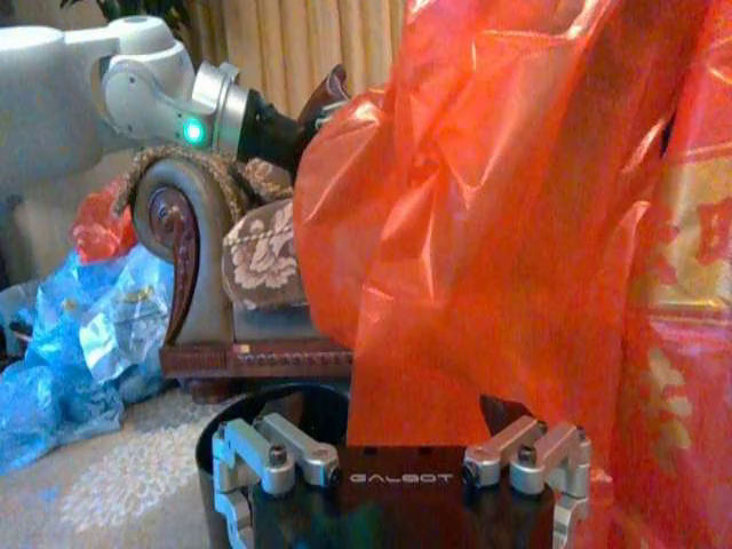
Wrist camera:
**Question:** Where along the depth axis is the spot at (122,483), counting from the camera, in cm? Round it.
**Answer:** 92 centimeters.

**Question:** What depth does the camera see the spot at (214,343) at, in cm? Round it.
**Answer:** 115 centimeters.

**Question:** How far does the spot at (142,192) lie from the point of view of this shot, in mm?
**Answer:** 1092 millimeters.

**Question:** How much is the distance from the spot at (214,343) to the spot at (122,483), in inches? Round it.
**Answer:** 14 inches.

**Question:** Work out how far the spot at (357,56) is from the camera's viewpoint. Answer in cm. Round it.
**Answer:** 233 centimeters.

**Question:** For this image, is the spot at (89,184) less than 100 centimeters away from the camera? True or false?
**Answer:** False.

